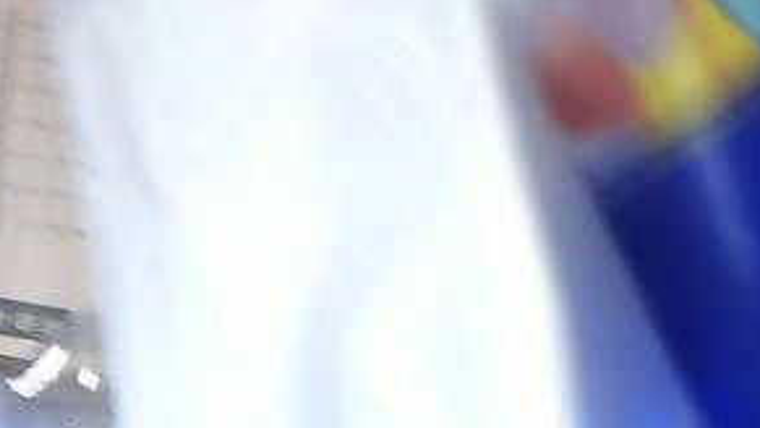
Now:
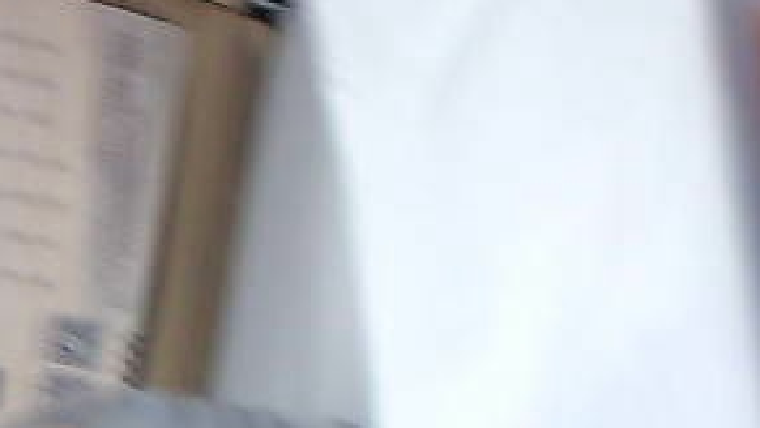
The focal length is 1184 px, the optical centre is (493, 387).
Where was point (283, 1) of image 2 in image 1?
out of view
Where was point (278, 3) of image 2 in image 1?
out of view
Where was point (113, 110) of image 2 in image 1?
hidden
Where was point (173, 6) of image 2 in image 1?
hidden
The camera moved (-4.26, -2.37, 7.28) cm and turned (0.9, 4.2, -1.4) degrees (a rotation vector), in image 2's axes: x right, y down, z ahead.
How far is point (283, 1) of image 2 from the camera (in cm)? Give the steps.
In image 1: out of view, so can't triangulate
Depth: about 43.5 cm
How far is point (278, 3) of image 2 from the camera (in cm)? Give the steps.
In image 1: out of view, so can't triangulate
Depth: about 43.4 cm
